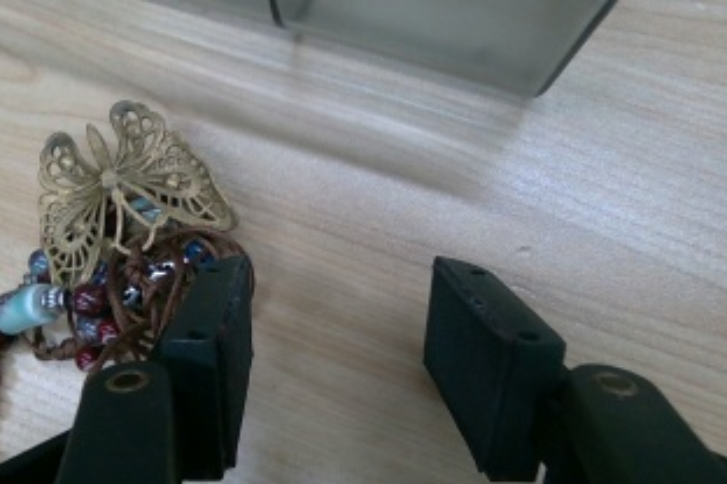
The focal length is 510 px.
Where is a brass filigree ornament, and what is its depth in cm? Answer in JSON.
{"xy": [147, 189], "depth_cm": 11.4}
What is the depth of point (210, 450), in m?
0.07
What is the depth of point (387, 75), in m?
0.12
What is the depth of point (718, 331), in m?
0.11
